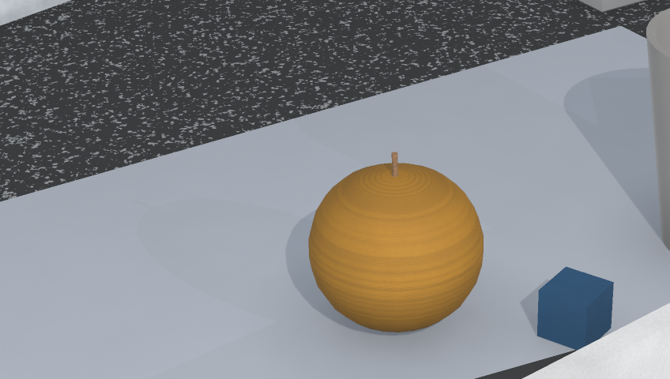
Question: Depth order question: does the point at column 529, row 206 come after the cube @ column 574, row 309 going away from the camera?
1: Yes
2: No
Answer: 1

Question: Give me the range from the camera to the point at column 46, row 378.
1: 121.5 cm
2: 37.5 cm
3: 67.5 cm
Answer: 3

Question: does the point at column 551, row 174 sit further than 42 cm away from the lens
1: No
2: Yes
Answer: 2

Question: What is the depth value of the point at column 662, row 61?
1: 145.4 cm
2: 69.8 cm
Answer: 2

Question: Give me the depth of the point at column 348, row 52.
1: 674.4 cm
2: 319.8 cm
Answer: 2

